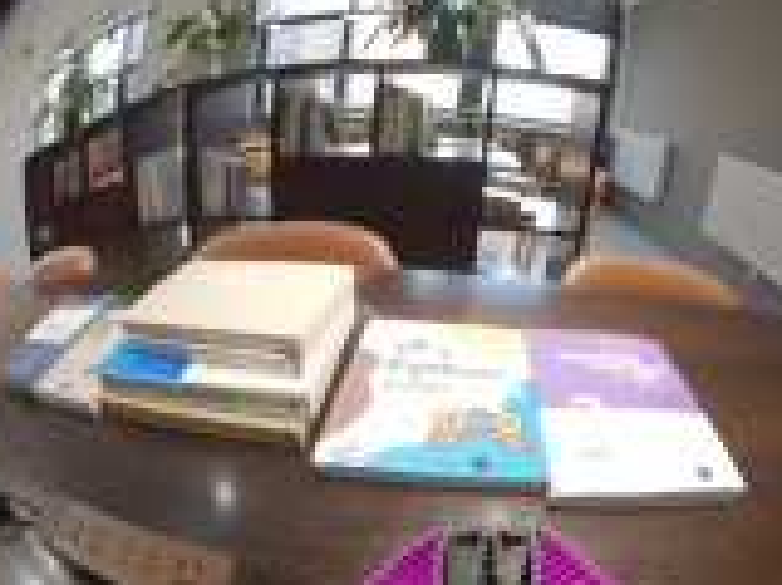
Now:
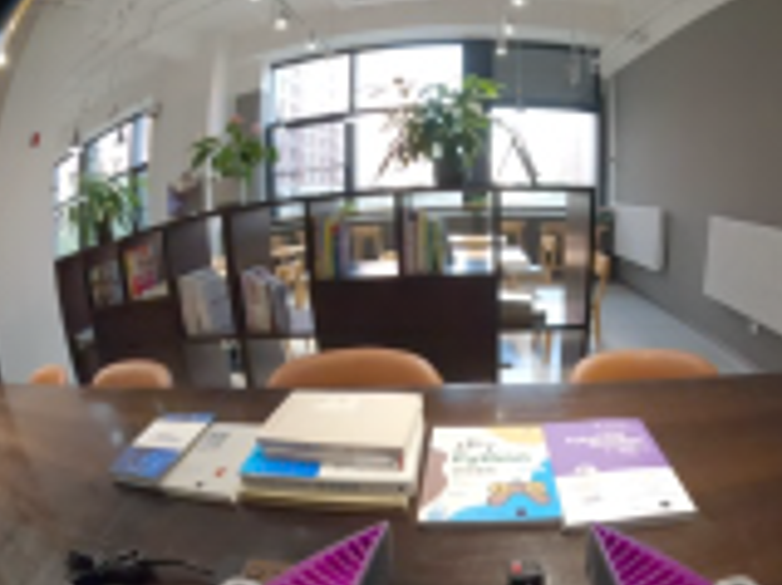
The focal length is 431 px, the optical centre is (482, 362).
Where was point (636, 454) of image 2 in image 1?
[660, 390]
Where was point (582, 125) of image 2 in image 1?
[594, 47]
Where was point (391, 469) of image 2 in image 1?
[281, 372]
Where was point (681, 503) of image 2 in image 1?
[725, 475]
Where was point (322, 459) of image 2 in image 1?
[193, 353]
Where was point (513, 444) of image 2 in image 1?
[481, 353]
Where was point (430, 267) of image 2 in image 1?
[408, 149]
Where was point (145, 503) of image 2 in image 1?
[18, 412]
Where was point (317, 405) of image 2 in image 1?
[210, 276]
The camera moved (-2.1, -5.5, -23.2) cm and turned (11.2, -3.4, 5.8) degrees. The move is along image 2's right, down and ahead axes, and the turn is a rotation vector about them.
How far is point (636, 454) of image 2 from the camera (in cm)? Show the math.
Match in image 1: (660, 390)
Lens distortion: too large to triangulate
Depth ≈ 67.0 cm
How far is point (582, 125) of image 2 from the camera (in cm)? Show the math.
Match in image 1: (594, 47)
Lens distortion: too large to triangulate
Depth ≈ 557.4 cm
